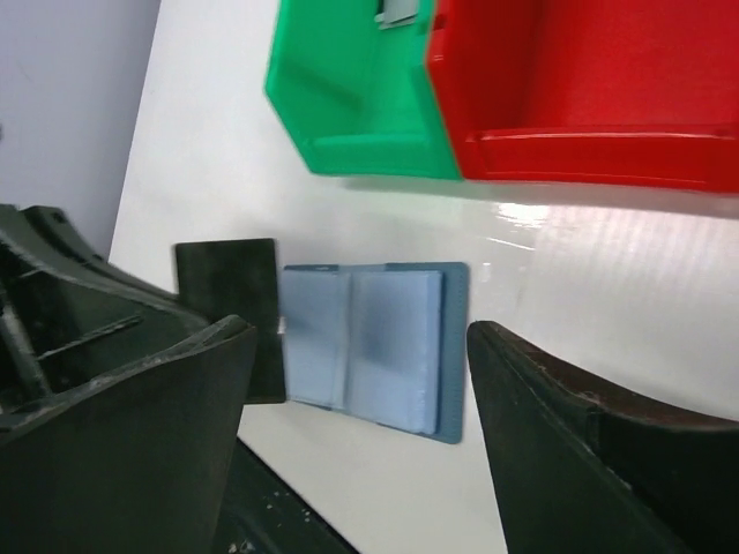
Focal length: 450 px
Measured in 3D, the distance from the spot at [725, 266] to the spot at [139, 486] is 0.217 metres.
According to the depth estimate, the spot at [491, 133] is 0.206 metres from the camera.
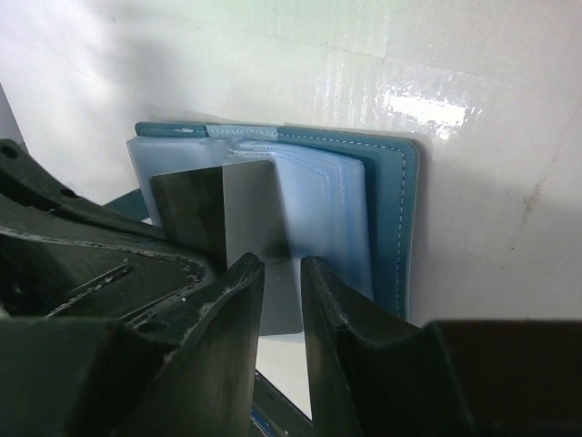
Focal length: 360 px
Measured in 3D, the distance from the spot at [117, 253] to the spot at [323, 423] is 0.113 metres.
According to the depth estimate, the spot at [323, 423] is 0.082 metres from the camera.
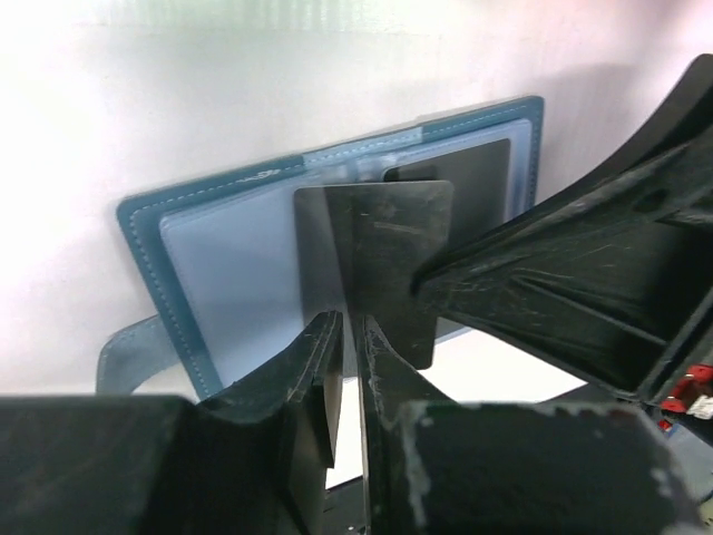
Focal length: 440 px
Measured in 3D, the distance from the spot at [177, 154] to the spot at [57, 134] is 0.029 metres.
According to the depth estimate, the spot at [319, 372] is 0.092 metres from the camera.
